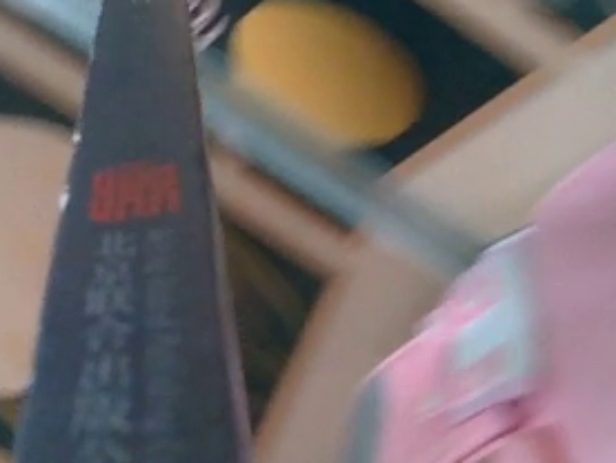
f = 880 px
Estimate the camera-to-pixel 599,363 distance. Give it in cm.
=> The distance between the lens and pixel 599,363 is 40.4 cm.
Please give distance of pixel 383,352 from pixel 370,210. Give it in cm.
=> The actual distance between pixel 383,352 and pixel 370,210 is close to 14.3 cm.
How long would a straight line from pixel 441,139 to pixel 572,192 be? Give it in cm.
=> Going straight from pixel 441,139 to pixel 572,192 covers 35.7 cm.
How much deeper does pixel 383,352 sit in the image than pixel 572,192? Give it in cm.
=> The distance from the camera to pixel 383,352 exceeds that to pixel 572,192 by 39.6 cm.
